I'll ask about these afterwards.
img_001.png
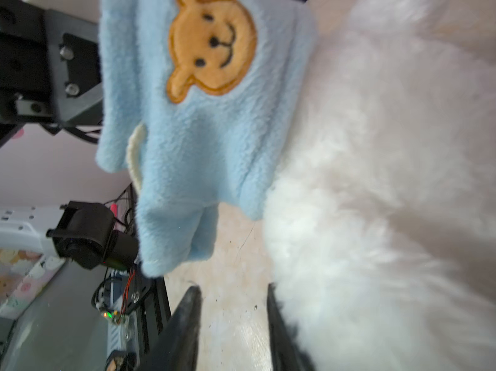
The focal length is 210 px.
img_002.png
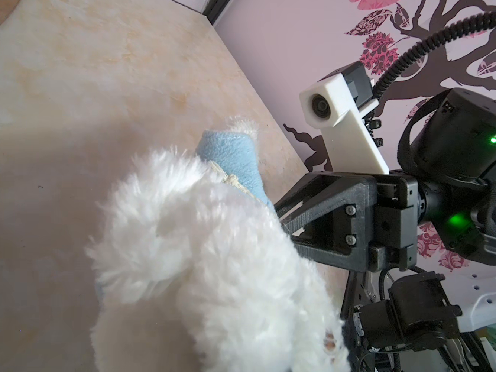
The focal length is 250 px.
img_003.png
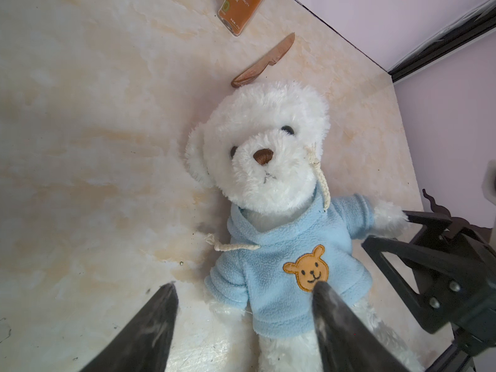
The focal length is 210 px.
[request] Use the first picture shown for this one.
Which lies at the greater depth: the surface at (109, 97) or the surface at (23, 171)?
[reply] The surface at (23, 171).
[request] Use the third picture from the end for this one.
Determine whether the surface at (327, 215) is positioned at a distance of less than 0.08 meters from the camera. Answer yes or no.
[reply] yes
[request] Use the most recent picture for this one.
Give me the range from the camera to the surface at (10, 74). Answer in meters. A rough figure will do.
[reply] Depth: 0.16 meters.
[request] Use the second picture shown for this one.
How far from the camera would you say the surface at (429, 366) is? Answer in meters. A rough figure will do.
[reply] About 0.60 meters.
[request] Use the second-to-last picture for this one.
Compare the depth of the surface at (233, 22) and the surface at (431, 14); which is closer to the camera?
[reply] Should be the surface at (431, 14).
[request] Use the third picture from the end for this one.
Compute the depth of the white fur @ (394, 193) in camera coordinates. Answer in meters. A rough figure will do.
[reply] The camera is 0.06 meters from the white fur @ (394, 193).
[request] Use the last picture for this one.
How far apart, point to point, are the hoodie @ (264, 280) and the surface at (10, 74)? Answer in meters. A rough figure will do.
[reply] I get 0.26 meters.
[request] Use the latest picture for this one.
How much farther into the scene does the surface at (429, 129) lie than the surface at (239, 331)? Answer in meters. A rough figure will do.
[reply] Approximately 0.42 meters.
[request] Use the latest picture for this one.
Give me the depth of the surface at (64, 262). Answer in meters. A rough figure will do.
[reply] About 0.16 meters from the camera.
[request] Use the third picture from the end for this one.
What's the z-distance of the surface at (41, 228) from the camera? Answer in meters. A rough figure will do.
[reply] About 0.30 meters from the camera.
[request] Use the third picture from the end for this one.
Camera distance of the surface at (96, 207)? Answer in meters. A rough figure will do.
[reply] It's roughly 0.34 meters from the lens.
